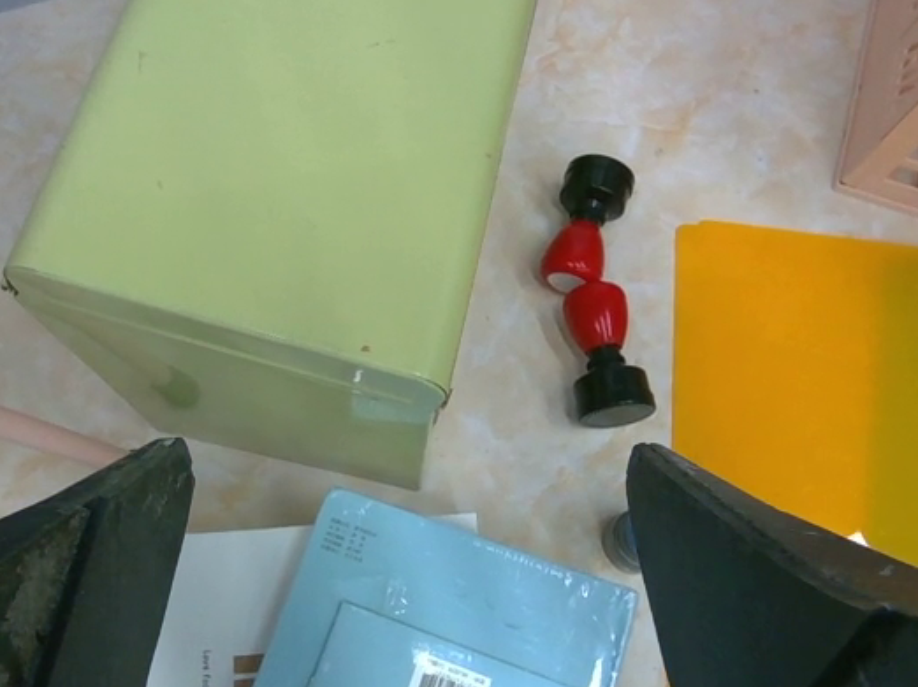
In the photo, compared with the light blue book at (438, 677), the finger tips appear higher.
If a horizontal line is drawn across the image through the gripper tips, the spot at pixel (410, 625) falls below it.
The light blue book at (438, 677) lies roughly 21 centimeters from the fingertips.
